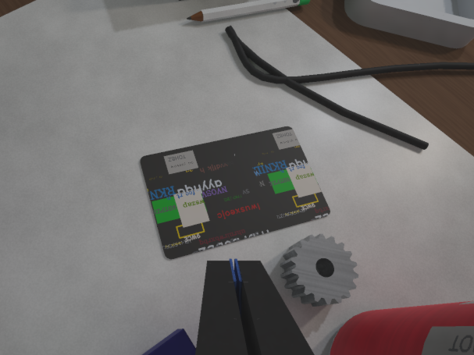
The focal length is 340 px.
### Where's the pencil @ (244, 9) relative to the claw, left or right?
Right

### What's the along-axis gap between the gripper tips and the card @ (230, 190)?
6.2 cm

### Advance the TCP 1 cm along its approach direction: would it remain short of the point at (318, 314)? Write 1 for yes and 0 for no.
1

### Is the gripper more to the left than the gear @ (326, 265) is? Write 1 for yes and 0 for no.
1

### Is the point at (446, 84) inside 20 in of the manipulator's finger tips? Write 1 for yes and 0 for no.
1

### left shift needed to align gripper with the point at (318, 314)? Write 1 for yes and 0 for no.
0

